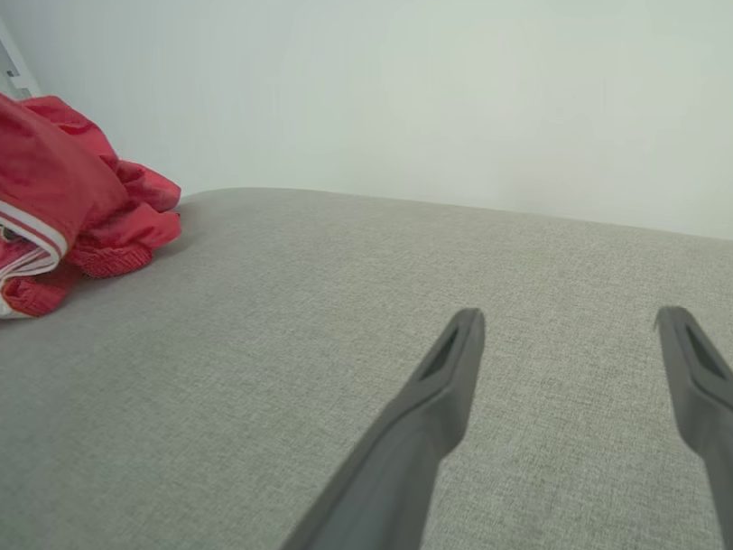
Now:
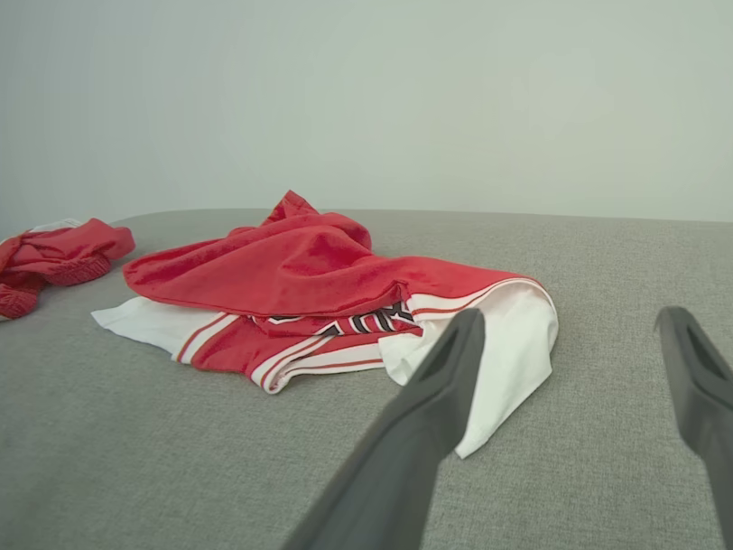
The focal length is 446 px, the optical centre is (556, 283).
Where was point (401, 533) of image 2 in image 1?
on the gripper
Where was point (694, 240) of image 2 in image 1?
out of view
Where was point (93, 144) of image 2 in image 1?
[182, 108]
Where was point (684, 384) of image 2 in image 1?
on the gripper
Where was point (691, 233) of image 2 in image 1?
out of view
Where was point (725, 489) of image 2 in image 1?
on the gripper
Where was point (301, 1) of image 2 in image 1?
out of view
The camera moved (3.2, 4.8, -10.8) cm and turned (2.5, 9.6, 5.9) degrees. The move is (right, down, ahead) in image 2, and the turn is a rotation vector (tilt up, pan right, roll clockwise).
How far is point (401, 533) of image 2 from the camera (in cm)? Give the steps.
In image 1: it moves with the camera, so can't triangulate
Depth by eye ≈ 6.2 cm
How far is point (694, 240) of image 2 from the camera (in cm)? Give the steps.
In image 1: out of view, so can't triangulate
Depth by eye ≈ 43.5 cm
